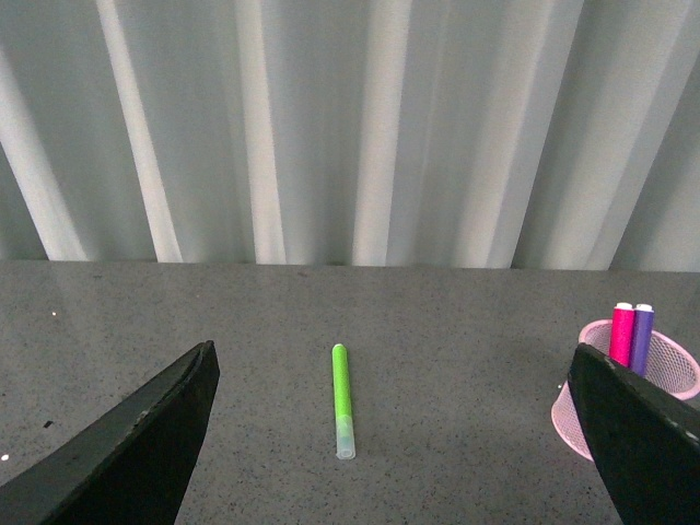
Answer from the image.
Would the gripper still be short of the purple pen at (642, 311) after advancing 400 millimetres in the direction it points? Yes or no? No.
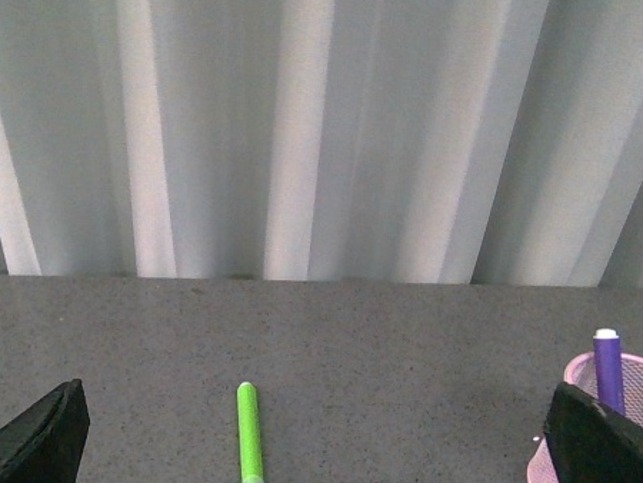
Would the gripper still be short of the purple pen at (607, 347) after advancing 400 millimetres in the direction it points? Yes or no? No.
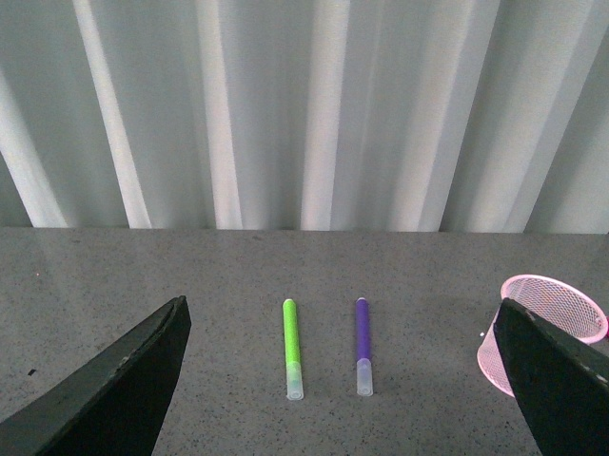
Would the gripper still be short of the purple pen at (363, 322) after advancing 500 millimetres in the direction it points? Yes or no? No.
